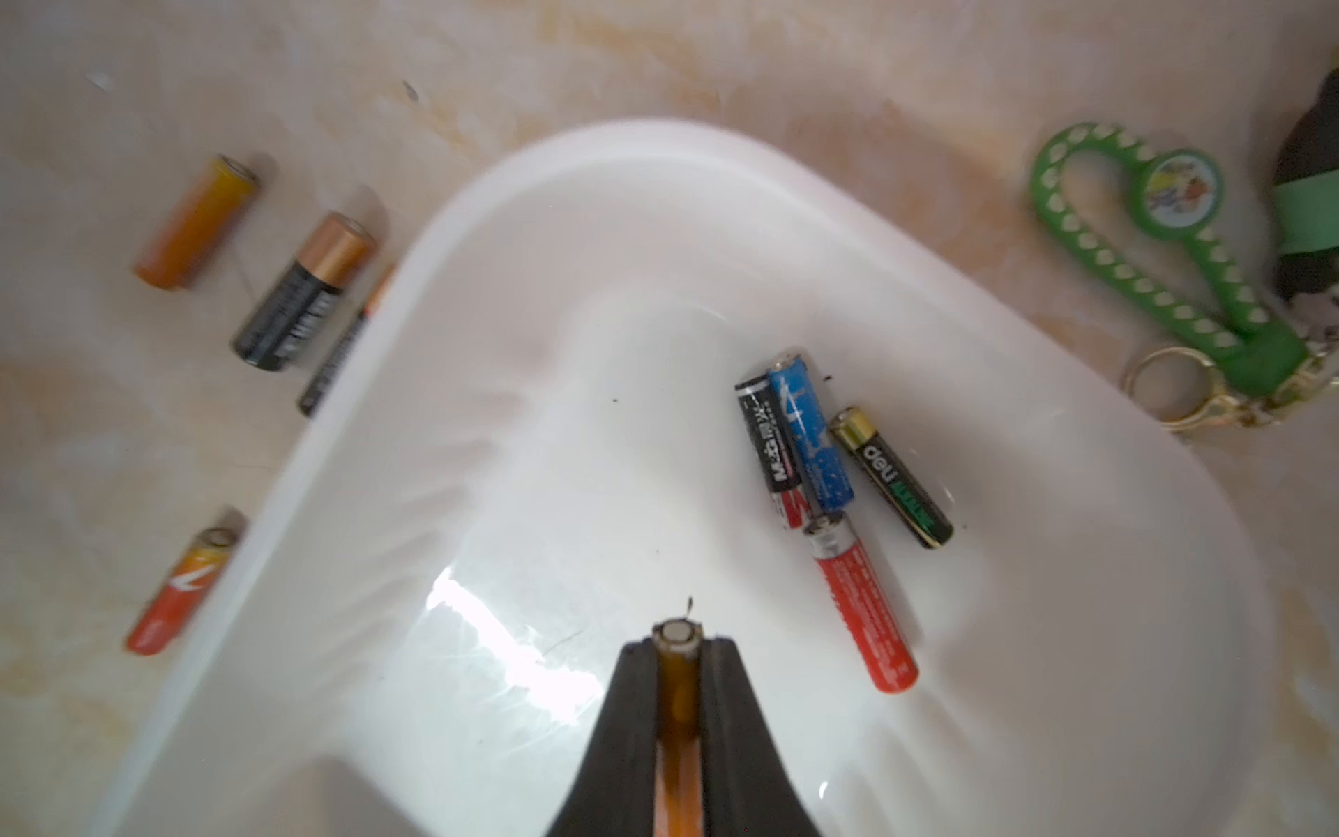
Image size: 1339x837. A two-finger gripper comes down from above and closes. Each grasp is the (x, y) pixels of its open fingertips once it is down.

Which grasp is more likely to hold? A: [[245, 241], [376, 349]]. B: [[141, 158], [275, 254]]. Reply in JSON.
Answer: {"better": "A", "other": "misses"}

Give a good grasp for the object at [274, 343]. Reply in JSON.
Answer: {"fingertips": [[229, 402], [391, 181]]}

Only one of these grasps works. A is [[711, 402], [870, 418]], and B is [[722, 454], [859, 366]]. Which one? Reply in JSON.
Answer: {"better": "B", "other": "finger_hits_object"}

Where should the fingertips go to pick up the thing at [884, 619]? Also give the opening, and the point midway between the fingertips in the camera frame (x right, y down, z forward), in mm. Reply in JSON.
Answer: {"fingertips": [[746, 572], [950, 430]], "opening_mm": 69, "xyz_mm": [50, 24, 136]}

